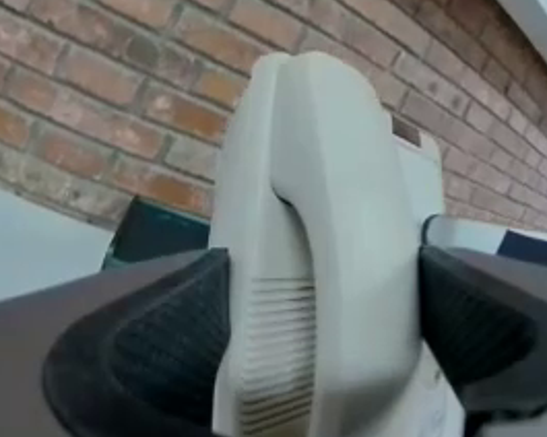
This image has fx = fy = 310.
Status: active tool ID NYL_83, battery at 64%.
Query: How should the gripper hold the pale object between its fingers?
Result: Gently but firmly, from both sides
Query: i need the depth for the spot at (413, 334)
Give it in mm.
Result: Roughly 91 millimeters
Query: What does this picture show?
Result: A pale, off-white device with a curved handle and ridged side sits between two dark gripper fingers, with a brick wall behind it.
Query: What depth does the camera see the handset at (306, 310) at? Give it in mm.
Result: Roughly 102 millimeters
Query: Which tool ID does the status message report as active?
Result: The active tool ID is NYL_83.
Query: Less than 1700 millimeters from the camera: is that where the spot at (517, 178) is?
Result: Yes
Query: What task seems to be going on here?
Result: Grasping a pale plastic device
